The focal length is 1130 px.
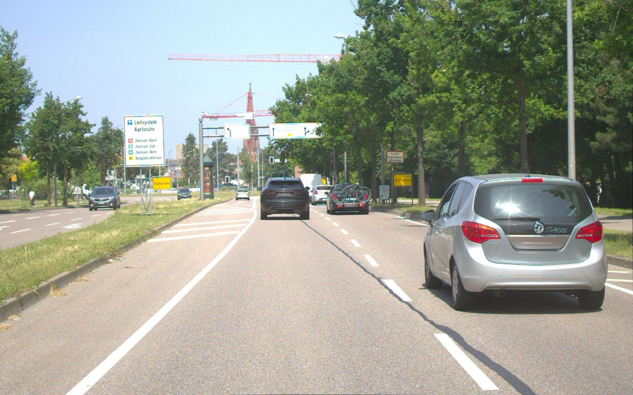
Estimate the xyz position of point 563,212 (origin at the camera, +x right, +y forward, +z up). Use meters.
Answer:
(2.67, 12.07, -0.20)

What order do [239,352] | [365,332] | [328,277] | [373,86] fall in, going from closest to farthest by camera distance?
[239,352] < [365,332] < [328,277] < [373,86]

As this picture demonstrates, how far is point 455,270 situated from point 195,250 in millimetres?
11017

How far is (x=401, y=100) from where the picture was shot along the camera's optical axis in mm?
55417

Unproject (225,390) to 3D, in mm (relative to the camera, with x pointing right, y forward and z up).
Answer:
(-638, 8129, -1413)

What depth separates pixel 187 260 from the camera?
68.3ft

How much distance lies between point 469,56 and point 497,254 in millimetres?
23714

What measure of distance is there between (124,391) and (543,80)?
25.7 metres

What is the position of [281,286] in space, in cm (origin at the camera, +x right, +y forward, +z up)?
(-46, 1605, -131)

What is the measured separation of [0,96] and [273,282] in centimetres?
5739

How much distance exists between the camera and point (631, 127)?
50.3 meters

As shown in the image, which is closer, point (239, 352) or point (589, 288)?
point (239, 352)

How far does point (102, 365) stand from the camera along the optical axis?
931 centimetres

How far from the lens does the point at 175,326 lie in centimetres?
1164

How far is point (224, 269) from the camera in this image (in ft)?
62.7

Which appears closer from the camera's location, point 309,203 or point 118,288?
point 118,288

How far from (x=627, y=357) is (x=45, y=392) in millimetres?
4927

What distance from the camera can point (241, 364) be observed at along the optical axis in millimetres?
9258

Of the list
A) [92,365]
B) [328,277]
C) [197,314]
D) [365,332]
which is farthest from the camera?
[328,277]

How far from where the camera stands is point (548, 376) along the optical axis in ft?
28.6

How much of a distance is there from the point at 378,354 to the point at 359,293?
5118 millimetres

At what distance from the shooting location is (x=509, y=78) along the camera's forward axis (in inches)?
1350

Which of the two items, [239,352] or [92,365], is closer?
[92,365]
